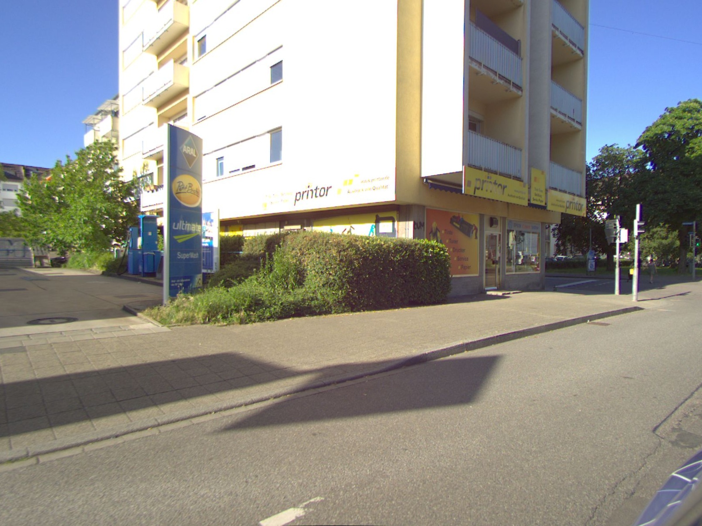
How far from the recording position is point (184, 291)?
959cm

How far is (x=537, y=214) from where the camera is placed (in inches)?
752

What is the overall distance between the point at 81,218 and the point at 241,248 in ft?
44.4

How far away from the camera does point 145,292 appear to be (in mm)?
12558

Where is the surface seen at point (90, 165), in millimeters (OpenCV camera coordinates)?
(-14975, -5385, 24432)

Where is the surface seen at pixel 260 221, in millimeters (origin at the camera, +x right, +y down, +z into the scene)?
(-4089, -1803, 19504)

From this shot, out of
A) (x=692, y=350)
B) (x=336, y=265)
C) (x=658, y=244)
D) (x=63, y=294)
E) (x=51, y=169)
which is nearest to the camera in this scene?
(x=692, y=350)

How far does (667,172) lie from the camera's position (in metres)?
36.4

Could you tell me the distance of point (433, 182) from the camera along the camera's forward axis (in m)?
13.4

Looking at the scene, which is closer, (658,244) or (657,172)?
(657,172)

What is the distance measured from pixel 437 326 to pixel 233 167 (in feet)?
45.7

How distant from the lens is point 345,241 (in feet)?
33.4

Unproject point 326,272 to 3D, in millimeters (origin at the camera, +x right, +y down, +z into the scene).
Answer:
(-569, 217, 9995)

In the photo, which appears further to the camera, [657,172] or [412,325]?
[657,172]

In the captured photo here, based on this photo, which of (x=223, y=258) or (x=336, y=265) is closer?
(x=336, y=265)

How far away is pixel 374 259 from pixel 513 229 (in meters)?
13.3

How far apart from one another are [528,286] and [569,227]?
26208 mm

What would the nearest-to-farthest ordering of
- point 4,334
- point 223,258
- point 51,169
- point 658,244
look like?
point 4,334 → point 223,258 → point 51,169 → point 658,244

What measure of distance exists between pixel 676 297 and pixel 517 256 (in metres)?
6.12

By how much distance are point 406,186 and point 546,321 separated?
533 cm

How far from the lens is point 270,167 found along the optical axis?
17.0m

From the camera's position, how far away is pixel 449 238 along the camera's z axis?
14.8 m

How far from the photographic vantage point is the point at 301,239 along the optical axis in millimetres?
10549
